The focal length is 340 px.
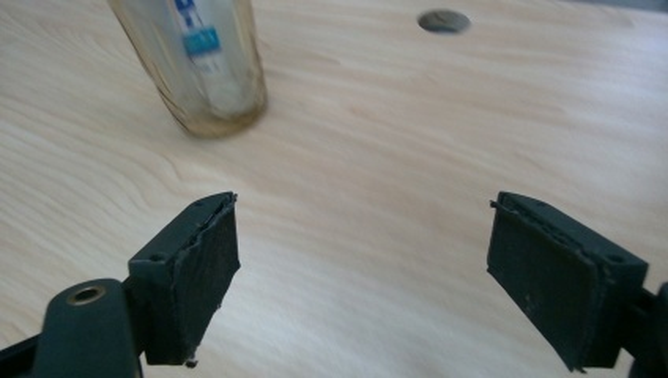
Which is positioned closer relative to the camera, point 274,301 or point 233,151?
point 274,301

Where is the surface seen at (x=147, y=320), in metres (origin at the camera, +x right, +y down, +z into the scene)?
(-0.036, 0.025, 0.065)

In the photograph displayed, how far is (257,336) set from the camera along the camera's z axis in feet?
0.518

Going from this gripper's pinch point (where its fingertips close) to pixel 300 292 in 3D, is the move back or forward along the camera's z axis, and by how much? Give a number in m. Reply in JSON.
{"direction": "forward", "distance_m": 0.058}

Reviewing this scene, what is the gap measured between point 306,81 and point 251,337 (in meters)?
0.199

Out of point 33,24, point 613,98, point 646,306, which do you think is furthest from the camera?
point 33,24

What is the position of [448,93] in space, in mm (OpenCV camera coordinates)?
(87, -72, 260)

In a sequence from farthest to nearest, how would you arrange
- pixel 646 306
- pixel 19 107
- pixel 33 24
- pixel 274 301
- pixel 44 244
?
pixel 33 24 → pixel 19 107 → pixel 44 244 → pixel 274 301 → pixel 646 306

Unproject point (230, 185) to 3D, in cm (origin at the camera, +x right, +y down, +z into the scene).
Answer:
(-6.4, -0.2, 21.5)

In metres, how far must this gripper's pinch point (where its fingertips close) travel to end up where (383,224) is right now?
0.083

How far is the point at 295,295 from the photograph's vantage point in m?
0.169

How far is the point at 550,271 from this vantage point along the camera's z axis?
7.5cm

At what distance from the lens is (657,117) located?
23.3 centimetres

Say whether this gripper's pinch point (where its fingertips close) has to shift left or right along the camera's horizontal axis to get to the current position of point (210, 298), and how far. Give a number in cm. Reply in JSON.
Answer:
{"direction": "left", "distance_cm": 3.8}

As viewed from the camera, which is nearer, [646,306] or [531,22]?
[646,306]

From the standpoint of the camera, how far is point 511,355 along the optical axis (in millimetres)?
147

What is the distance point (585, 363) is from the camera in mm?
68

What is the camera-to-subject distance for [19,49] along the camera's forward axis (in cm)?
33.8

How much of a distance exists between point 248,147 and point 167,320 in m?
0.180

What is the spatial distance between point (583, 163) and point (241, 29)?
22.7 cm

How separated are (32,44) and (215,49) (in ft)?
0.908

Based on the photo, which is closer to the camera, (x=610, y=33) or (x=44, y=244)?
(x=44, y=244)

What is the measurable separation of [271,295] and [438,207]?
0.341 feet

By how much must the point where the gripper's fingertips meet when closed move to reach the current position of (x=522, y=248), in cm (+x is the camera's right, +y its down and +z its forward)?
(3.8, 0.8, -2.9)

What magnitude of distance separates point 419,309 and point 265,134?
15.4 cm

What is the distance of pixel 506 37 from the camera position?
0.306 meters

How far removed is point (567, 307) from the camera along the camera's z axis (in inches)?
2.77
